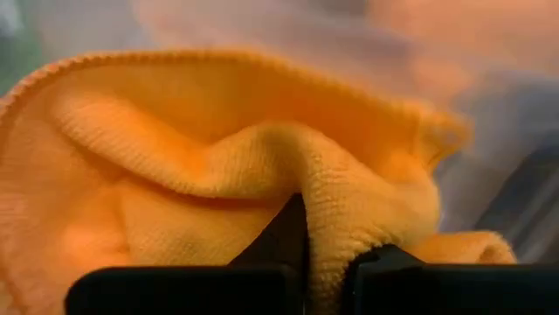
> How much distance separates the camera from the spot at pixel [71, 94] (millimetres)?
Approximately 110 millimetres.
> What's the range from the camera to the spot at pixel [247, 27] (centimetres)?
Roughly 13.8 centimetres.
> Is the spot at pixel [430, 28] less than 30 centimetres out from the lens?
yes
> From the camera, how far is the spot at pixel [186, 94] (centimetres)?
About 11.9 centimetres from the camera.
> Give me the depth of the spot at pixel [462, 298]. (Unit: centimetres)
The camera is 3.5 centimetres from the spot at pixel [462, 298].
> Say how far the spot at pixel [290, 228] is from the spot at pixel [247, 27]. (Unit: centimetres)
Roughly 10.6 centimetres in a straight line.
